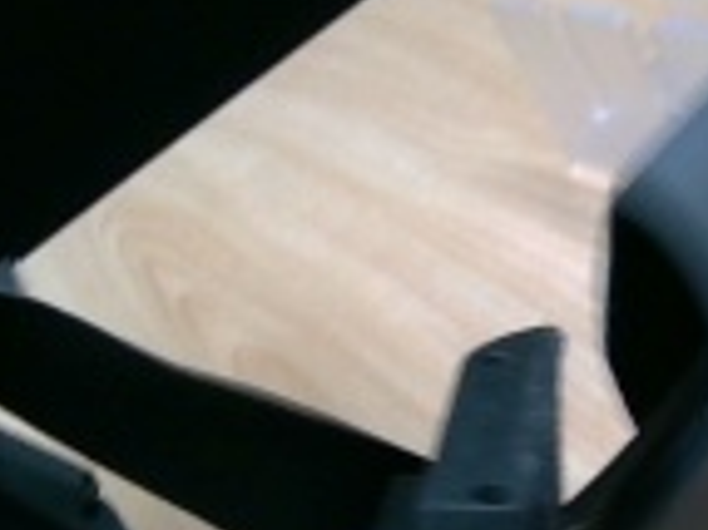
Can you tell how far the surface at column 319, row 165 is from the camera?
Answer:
It's 480 mm away.
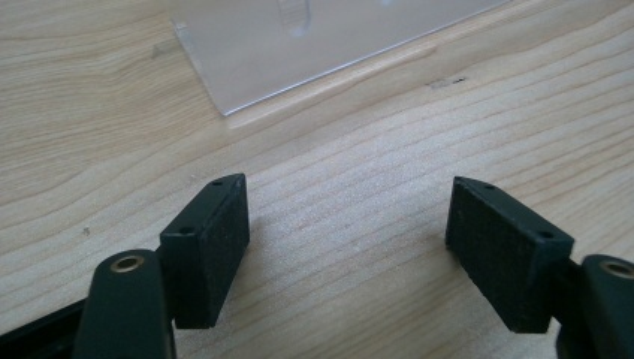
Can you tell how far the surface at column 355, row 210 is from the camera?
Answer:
It's 149 mm away.
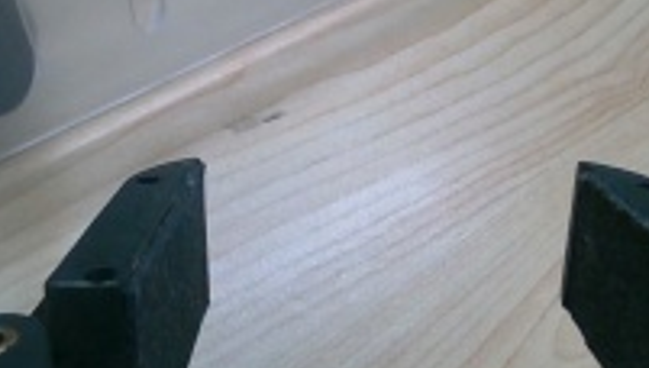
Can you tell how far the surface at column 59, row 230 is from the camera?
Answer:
It's 250 mm away.
